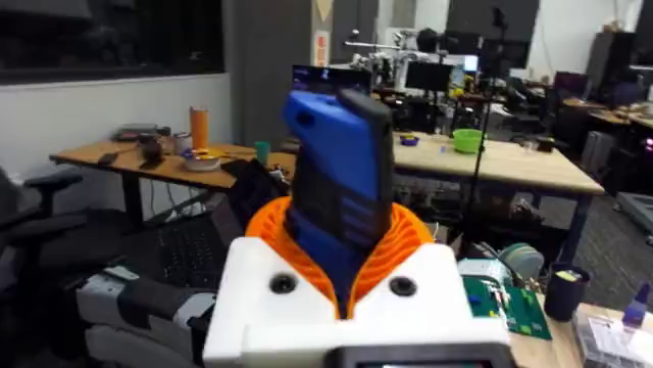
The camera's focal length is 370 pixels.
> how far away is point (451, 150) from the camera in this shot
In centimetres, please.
~256.9 centimetres
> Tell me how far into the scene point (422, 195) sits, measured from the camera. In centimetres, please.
~312.0 centimetres
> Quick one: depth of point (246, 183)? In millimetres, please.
~1020 millimetres
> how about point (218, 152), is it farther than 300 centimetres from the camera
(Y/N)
N
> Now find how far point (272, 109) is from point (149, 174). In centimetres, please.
~184.2 centimetres
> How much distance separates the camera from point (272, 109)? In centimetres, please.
~348.8 centimetres
